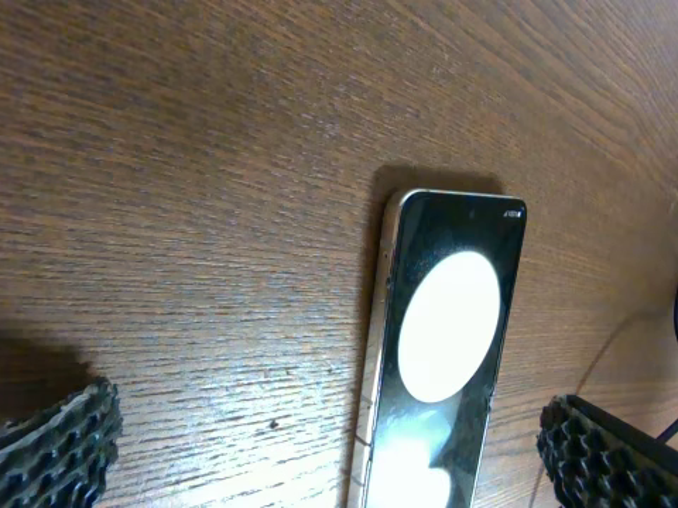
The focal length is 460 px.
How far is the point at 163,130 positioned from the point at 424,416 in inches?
5.08

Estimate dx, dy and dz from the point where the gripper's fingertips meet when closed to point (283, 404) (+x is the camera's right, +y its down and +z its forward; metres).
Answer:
(-0.016, 0.010, 0.039)

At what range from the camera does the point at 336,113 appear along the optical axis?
12.6 cm

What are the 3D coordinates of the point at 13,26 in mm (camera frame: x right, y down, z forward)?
(-57, -40, 80)

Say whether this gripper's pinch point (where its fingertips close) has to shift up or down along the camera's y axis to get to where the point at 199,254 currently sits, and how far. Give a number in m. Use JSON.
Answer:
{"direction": "up", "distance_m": 0.034}

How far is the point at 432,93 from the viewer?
14.8 cm

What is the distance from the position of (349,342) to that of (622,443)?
0.083 meters

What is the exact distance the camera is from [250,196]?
115 mm

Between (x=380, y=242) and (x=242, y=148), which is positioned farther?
(x=380, y=242)

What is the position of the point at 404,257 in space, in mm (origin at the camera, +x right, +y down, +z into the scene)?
(20, 1, 142)

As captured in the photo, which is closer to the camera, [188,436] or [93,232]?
[93,232]

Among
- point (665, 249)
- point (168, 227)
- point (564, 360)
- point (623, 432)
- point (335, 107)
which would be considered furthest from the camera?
point (665, 249)

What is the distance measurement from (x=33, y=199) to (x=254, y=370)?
0.221 feet

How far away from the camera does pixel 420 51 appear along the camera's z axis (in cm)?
14.1

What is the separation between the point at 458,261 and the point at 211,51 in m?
0.101

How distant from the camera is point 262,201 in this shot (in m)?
0.117

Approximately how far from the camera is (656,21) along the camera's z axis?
0.244 meters

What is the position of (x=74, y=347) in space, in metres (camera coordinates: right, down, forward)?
(-0.056, 0.020, 0.096)

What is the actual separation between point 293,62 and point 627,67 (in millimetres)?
204

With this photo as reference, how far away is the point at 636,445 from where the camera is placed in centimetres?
7.2

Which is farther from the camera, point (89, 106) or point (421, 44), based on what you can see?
point (421, 44)

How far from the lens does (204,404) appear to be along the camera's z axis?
117 mm

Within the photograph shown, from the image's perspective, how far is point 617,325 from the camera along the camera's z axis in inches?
11.64

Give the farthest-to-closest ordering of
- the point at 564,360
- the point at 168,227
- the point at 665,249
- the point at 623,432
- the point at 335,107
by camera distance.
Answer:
the point at 665,249 > the point at 564,360 > the point at 335,107 > the point at 168,227 > the point at 623,432

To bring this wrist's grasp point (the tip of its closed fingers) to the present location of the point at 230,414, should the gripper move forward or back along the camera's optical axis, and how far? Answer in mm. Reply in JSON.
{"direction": "forward", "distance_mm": 28}

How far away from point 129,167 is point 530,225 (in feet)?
0.545

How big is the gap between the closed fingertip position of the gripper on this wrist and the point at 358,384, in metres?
0.058
